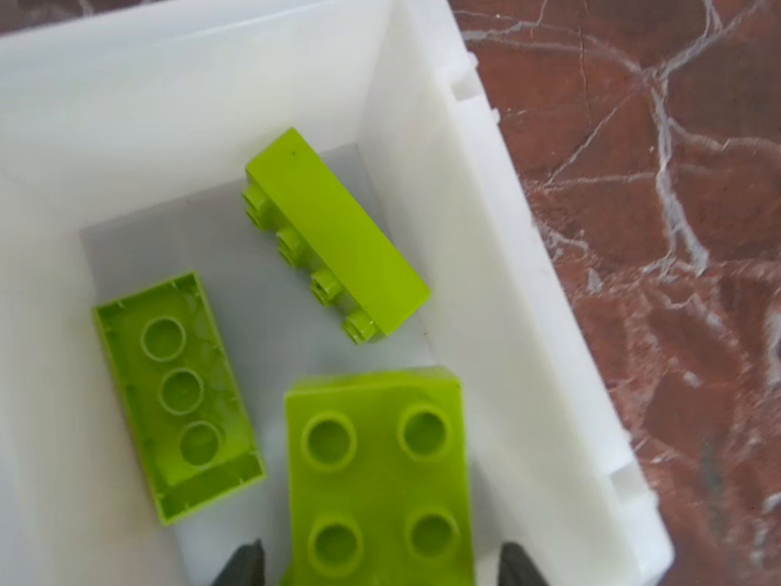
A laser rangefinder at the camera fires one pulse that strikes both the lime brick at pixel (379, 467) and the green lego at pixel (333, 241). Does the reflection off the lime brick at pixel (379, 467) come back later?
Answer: no
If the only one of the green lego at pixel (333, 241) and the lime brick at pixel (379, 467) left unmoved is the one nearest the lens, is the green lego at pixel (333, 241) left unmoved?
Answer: no
